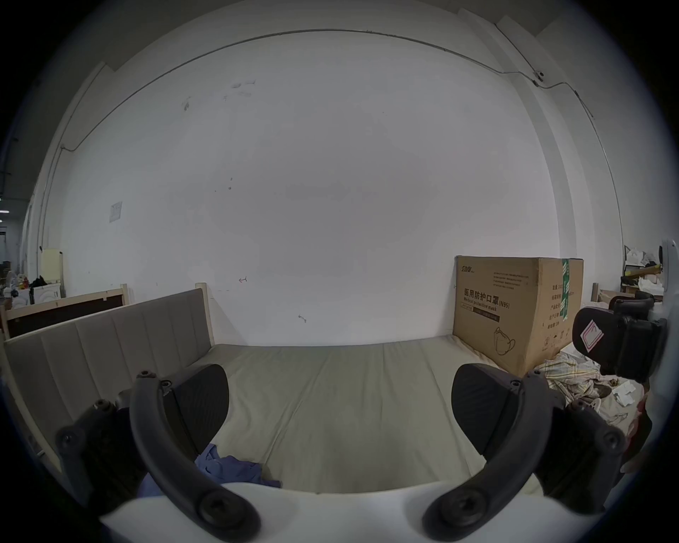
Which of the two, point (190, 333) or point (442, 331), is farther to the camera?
point (442, 331)

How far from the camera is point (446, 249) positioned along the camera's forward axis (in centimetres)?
107.7

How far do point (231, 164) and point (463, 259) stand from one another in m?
1.509

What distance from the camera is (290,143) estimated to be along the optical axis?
3.309 feet

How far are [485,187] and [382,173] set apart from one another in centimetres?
73.1

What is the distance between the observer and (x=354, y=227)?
3.458 feet

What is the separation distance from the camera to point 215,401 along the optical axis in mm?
66

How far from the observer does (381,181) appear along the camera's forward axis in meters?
1.039

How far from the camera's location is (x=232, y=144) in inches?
39.06

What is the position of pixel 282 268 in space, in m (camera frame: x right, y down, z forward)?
(-0.308, -0.024, 1.057)

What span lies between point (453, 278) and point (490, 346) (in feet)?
1.553

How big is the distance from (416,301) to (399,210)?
523 mm

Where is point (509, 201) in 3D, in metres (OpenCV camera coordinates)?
(1.221, -0.510, 1.045)

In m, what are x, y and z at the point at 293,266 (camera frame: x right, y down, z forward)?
(-0.247, -0.031, 1.059)

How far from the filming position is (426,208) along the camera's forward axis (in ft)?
3.463

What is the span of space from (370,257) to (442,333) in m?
0.664

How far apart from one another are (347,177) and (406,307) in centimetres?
79.8

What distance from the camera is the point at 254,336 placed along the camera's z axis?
3.529 feet

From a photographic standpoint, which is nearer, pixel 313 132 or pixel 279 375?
pixel 279 375

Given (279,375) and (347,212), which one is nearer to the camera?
(279,375)

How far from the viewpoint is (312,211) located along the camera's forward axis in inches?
41.03
